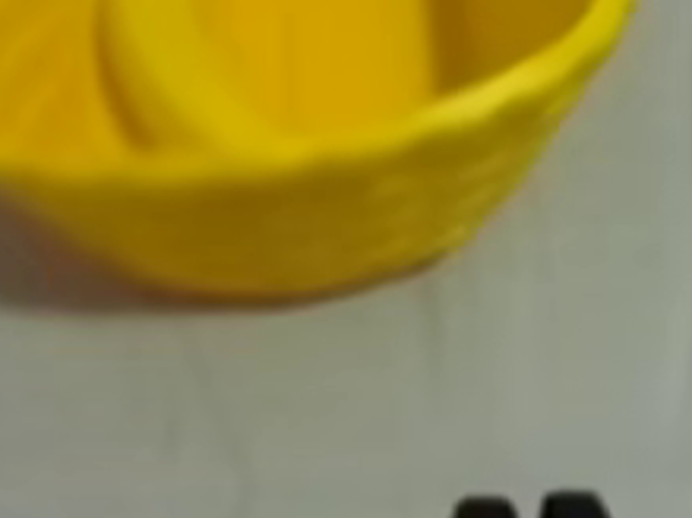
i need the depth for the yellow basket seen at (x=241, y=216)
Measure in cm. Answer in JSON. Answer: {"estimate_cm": 29.5}
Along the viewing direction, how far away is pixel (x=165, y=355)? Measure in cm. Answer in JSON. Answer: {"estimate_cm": 37.6}
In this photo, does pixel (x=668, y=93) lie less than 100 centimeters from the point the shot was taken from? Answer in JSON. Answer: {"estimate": true}
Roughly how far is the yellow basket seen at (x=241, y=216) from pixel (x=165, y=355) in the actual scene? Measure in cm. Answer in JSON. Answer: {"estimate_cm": 9.5}
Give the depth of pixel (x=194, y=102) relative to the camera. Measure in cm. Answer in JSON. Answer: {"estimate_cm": 39.4}
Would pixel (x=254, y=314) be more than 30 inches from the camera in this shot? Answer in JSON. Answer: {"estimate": false}
